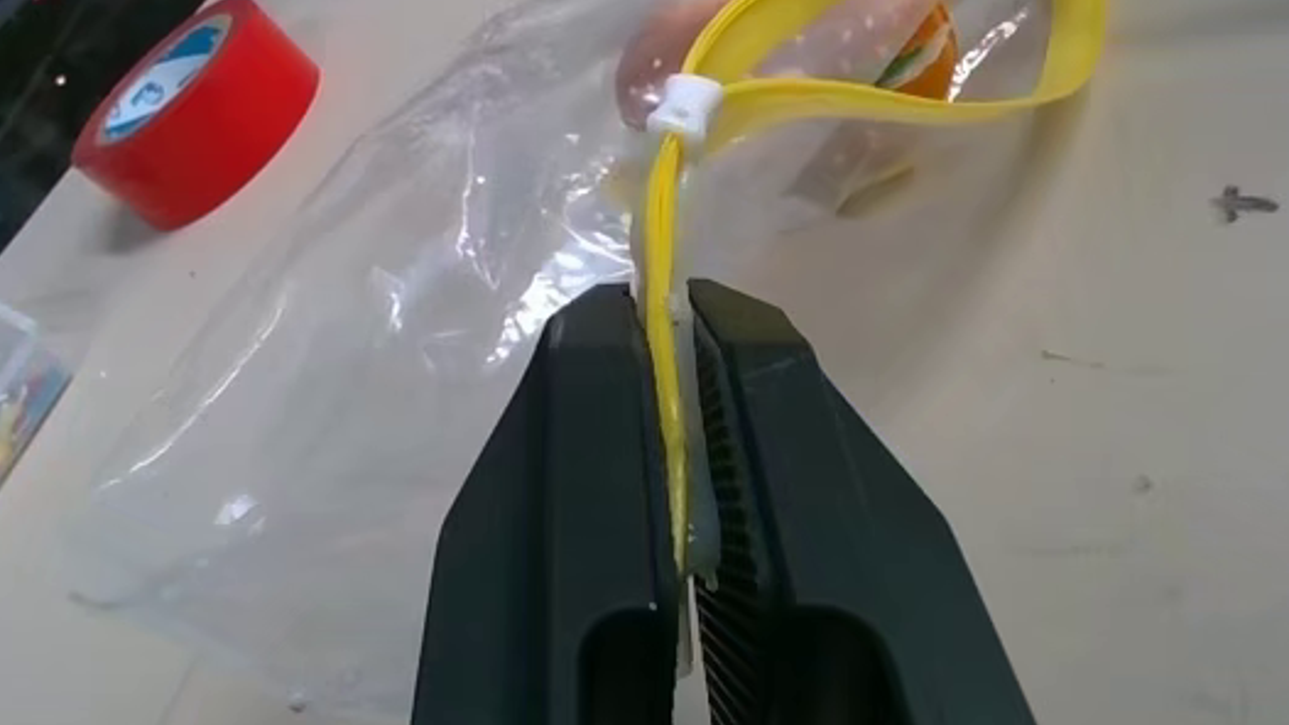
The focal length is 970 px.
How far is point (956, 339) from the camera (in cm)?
16.4
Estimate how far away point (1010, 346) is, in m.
0.157
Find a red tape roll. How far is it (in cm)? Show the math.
Location: (221, 94)
Opposite edges: (120, 196), (283, 34)
Size in pixels = √((283 − 120)² + (196 − 34)²) = 230 px
True size ≈ 9.8 cm
Distance = focal length × true size / size in pixels = 970 × 9.8 / 230 = 41.3 cm
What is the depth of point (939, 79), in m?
0.190
